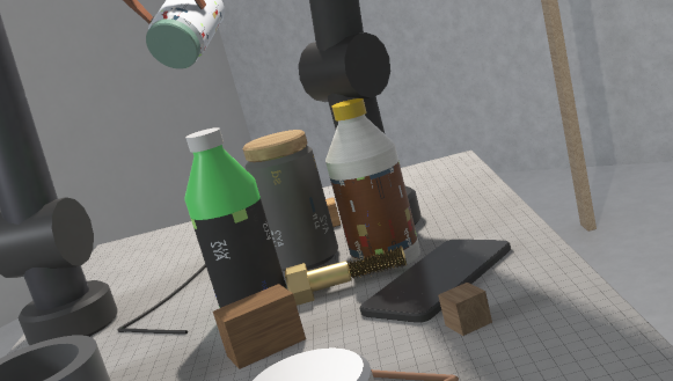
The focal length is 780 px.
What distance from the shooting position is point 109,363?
2.296 ft

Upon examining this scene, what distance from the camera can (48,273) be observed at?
767mm

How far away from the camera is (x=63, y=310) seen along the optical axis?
76.2 cm

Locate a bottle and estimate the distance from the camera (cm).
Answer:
(368, 187), 71.6 cm

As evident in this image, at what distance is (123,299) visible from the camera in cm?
86.1

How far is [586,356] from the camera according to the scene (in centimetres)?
50.0

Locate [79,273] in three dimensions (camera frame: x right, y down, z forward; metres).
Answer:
(-0.253, 0.082, 0.790)

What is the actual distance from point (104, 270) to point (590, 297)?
0.63 meters

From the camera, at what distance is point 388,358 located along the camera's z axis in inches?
22.44

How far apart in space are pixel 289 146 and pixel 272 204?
0.197 feet

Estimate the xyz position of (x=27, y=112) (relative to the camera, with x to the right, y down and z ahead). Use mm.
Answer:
(-291, -73, 761)

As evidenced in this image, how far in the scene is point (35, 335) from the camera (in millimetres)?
767

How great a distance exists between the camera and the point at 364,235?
0.73m

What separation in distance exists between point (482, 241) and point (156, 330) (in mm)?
313

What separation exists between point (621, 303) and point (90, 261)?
0.72m
